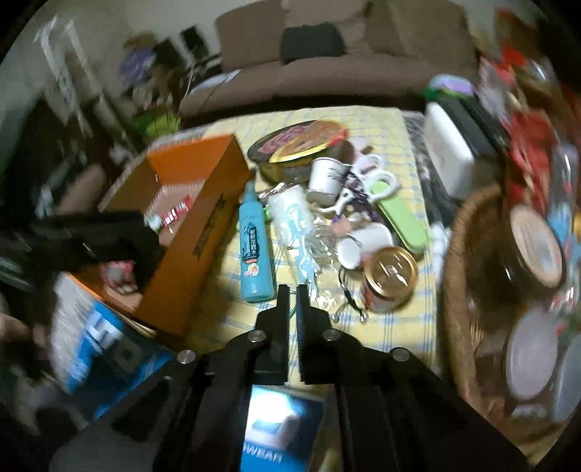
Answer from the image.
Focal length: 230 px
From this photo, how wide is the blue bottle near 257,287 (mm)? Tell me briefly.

To fit around the blue bottle near 257,287, the fingers should spread 34 mm.

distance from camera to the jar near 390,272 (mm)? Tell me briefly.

The jar near 390,272 appears at a camera distance of 184 mm.

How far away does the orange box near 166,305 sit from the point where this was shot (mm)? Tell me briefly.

The orange box near 166,305 lies at roughly 206 mm from the camera.

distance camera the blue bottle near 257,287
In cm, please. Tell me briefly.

The blue bottle near 257,287 sits 24.1 cm from the camera.

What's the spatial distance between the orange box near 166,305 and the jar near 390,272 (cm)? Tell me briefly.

The 3D distance between the orange box near 166,305 and the jar near 390,272 comes to 22.6 cm.

